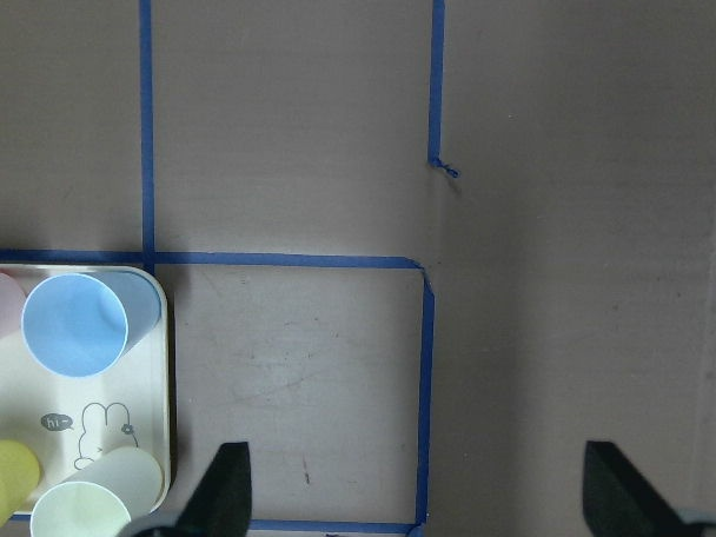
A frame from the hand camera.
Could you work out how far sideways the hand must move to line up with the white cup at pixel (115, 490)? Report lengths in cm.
21.2 cm to the left
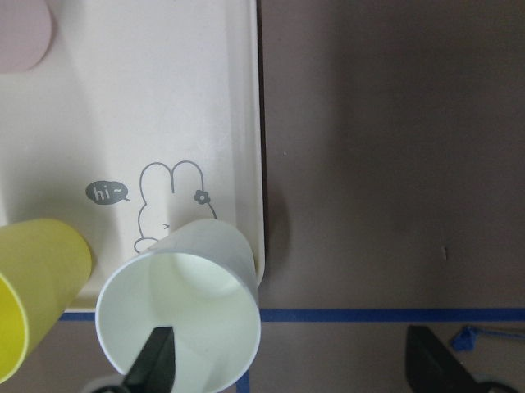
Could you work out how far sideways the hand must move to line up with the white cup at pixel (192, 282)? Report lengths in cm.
6.3 cm to the left
